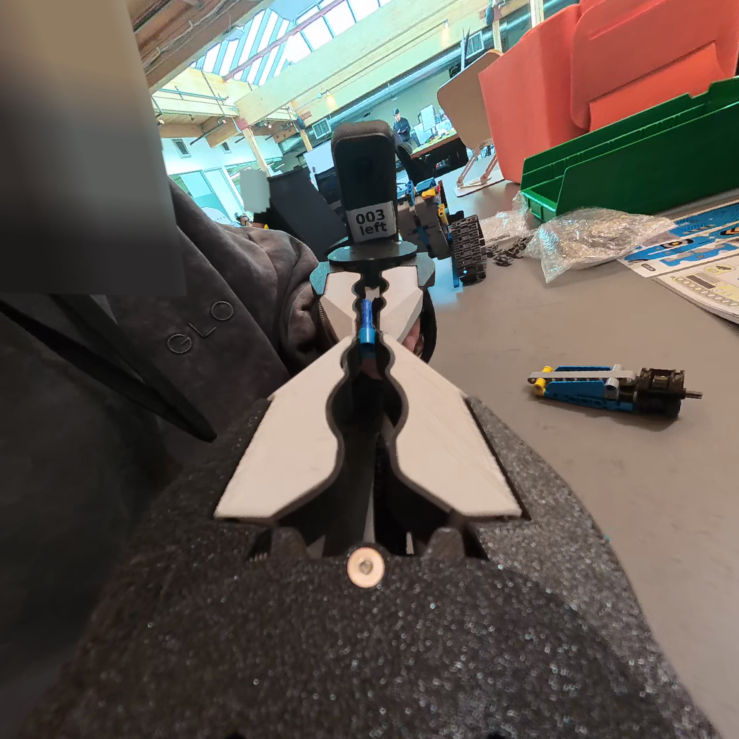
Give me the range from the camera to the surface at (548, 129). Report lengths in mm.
582 millimetres.

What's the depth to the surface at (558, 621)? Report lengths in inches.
1.8 inches.

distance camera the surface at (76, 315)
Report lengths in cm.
21.4 centimetres.

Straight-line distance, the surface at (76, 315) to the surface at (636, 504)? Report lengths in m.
0.375 metres.

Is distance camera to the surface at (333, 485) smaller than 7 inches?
Yep.

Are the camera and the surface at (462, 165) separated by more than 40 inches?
Yep.

